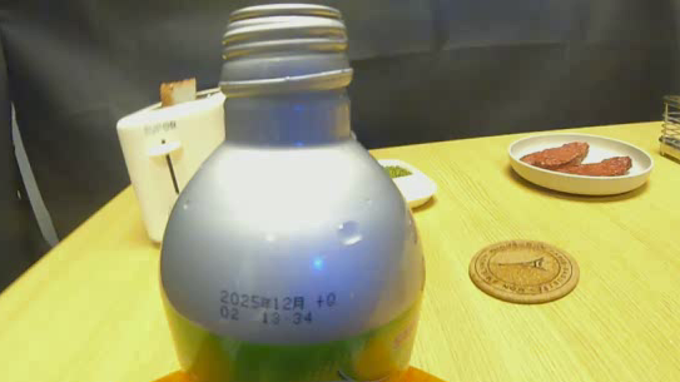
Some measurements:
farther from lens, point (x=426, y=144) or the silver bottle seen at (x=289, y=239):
Point (x=426, y=144).
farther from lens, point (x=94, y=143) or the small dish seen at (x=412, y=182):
Point (x=94, y=143).
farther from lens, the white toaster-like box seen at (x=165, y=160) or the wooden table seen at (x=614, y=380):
The white toaster-like box.
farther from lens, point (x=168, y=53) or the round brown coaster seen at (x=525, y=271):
Point (x=168, y=53).
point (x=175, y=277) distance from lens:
8.2 cm.
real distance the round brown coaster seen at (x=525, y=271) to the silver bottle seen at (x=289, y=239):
29.5 cm.
